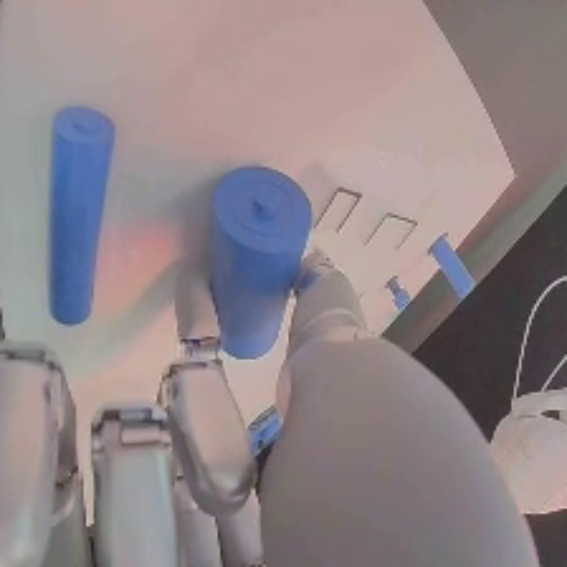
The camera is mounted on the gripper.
Query: Find the depth of pixel (122, 305). (in cm) Just the number.
Result: 11.9
Query: Tell me how far into the scene pixel (535, 315) sits, measured from the camera. (in cm) Just the number.
Result: 62.9
Query: What's the depth to pixel (477, 145)? (in cm) Just the number.
Result: 20.7
Query: Now find how far pixel (477, 145) is from pixel (122, 305). (in cm) Just the number.
Result: 22.4
Query: Which is closer to where the photo was taken from, pixel (487, 226) or pixel (77, 292)?
Result: pixel (77, 292)
